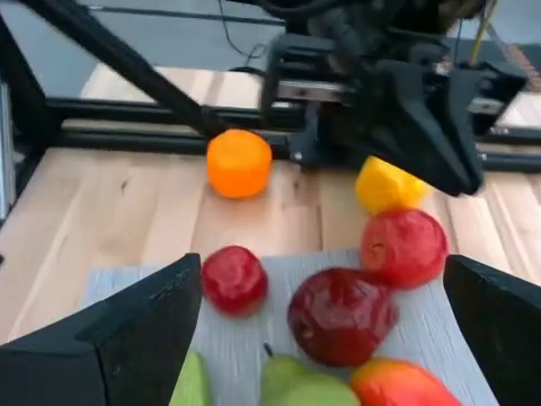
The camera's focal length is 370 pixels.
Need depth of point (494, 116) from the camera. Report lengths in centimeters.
26.3 cm or so.
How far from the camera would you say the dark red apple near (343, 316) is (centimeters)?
27.8 cm or so.
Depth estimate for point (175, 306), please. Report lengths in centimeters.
Approximately 8.6 cm.
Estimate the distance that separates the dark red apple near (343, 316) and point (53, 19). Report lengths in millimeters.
366 mm
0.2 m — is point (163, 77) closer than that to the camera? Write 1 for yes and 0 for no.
0
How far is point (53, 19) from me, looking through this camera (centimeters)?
Roughly 34.8 cm.
